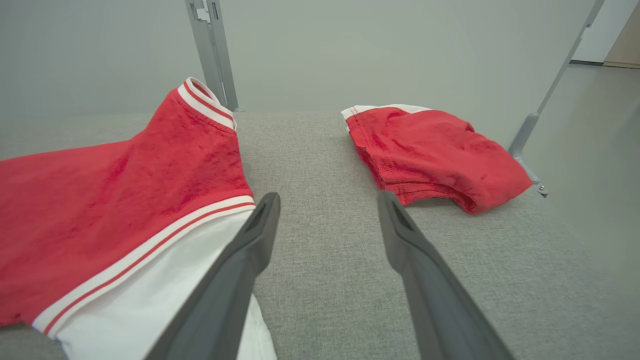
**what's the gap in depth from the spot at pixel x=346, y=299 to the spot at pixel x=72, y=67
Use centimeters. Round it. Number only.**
38

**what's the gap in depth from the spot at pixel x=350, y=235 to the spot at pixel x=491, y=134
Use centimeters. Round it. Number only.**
63

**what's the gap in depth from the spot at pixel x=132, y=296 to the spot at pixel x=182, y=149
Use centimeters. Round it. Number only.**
4

